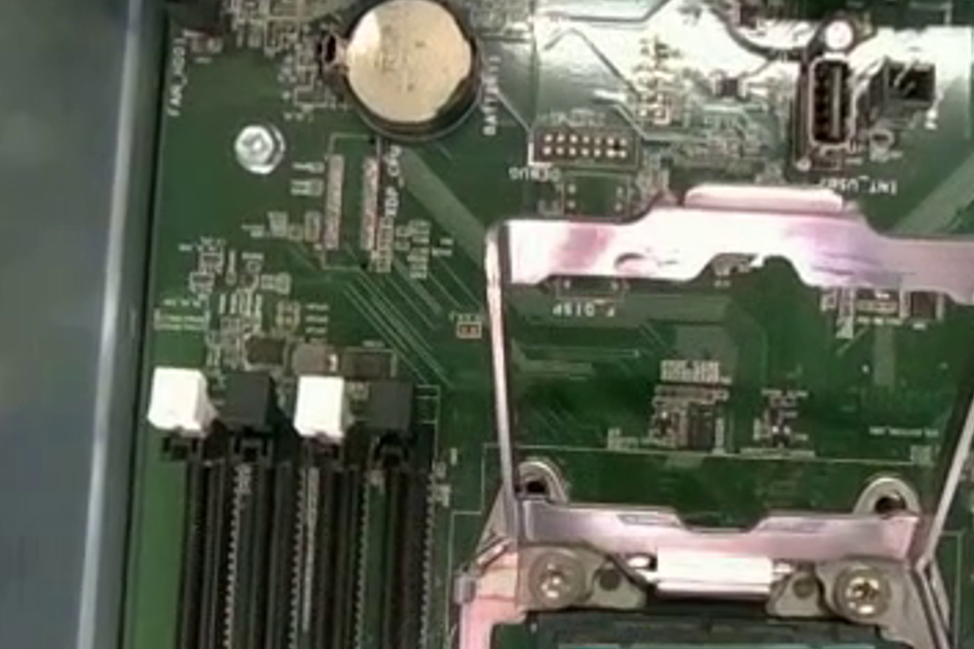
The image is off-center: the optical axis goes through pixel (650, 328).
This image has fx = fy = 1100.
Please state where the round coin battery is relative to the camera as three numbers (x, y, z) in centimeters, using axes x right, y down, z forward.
(-3.8, -4.0, 16.8)
